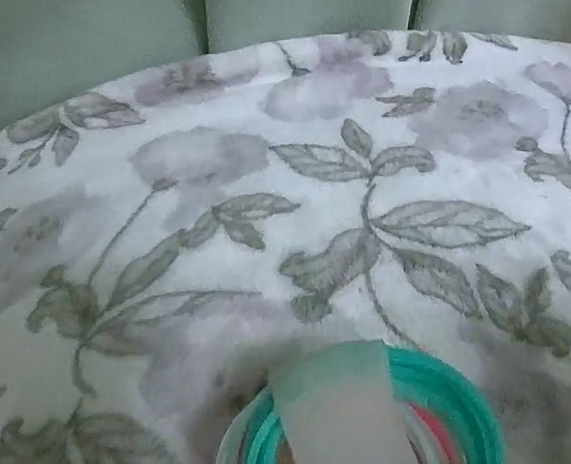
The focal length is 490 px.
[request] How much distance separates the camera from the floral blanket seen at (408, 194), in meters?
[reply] Maybe 0.191 meters.
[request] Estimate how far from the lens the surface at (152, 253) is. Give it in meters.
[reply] Depth: 0.186 meters.
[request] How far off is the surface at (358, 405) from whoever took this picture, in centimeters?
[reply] 10.9 centimeters, roughly.
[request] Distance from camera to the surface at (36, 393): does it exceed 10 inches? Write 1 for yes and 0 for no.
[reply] 0
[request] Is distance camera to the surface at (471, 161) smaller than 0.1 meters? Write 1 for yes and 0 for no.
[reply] 0
